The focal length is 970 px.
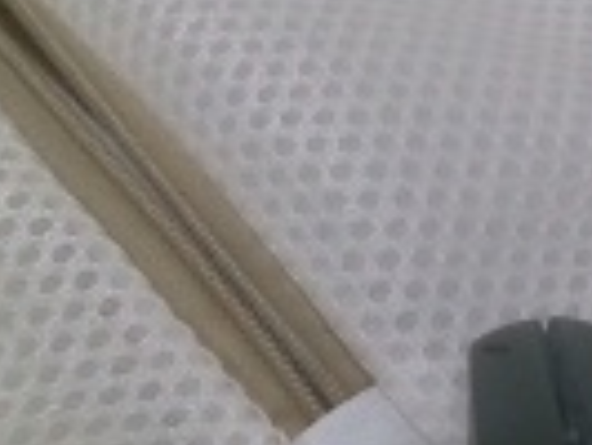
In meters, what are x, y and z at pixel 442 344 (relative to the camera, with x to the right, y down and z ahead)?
(0.015, 0.013, 0.098)

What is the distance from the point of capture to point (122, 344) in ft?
0.339

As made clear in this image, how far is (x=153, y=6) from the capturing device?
0.141 m

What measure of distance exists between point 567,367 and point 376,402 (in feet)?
0.067

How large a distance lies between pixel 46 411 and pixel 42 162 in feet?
0.119

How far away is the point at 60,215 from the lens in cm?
11.7

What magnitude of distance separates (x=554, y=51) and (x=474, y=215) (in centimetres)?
3.9

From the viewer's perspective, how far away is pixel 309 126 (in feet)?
0.390

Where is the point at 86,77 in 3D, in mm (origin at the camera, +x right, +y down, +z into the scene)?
(-27, -19, 138)

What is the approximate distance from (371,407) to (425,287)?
1.5 centimetres

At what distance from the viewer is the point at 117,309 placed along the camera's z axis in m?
0.106

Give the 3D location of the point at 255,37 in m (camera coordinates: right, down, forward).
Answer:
(-0.004, -0.024, 0.134)

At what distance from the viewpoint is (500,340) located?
3.60 inches

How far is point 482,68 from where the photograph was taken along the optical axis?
0.430 feet

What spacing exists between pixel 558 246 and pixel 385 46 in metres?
0.045

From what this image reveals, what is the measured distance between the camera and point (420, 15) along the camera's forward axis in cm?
14.5

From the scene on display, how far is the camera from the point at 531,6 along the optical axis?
14.7 centimetres
